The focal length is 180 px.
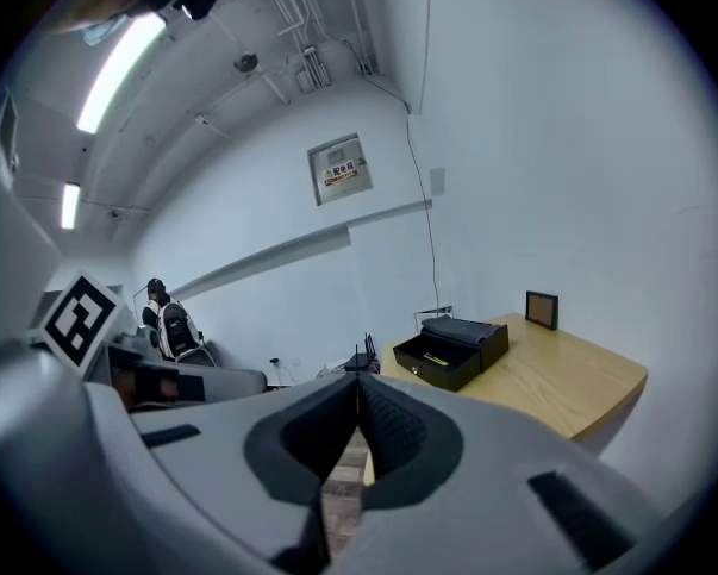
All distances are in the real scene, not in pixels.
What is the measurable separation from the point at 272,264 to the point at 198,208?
1346mm

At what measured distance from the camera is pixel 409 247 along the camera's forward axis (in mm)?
1270

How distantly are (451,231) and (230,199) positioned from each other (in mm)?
2087

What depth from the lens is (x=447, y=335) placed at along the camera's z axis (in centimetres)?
48.3

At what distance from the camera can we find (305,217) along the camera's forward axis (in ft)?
4.446

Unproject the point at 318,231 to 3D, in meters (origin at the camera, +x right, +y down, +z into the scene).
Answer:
(-0.321, -0.445, 1.369)

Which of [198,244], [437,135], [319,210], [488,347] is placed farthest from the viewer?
[198,244]

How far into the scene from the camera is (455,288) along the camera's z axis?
121.6 cm

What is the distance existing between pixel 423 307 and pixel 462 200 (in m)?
0.768

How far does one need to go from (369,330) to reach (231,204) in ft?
6.055

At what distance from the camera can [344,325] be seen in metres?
1.498

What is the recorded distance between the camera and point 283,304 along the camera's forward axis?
1.606 m

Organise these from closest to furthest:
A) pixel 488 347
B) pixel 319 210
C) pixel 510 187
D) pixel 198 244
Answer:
pixel 488 347
pixel 510 187
pixel 319 210
pixel 198 244

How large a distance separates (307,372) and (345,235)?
1328mm

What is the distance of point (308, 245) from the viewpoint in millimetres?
1516

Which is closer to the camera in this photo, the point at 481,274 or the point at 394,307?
the point at 481,274

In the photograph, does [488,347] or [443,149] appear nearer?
[488,347]

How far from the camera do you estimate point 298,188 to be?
135.3 centimetres

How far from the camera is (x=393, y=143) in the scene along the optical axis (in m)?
1.162

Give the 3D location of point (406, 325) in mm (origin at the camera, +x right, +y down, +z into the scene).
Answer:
(360, 288, 1319)

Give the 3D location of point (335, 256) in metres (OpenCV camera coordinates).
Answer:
(-0.199, -0.259, 1.476)

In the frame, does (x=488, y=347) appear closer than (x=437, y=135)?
Yes

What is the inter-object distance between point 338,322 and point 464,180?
133.9 centimetres
